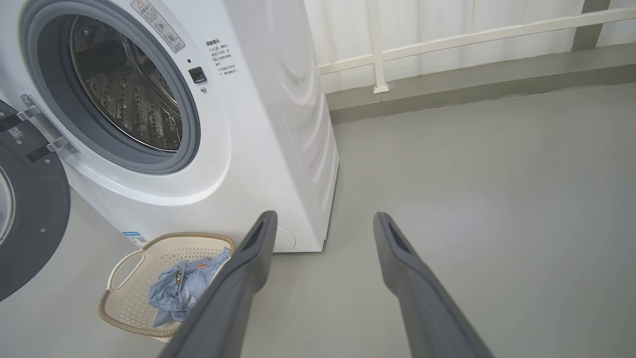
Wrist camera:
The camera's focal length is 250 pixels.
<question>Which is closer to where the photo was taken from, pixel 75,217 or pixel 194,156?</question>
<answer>pixel 194,156</answer>
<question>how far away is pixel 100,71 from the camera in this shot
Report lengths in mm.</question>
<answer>521</answer>
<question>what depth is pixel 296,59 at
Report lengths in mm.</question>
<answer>514</answer>
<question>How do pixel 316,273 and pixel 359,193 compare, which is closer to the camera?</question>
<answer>pixel 316,273</answer>
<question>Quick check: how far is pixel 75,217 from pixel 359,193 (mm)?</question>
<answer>1284</answer>
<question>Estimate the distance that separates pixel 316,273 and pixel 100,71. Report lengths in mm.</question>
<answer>656</answer>
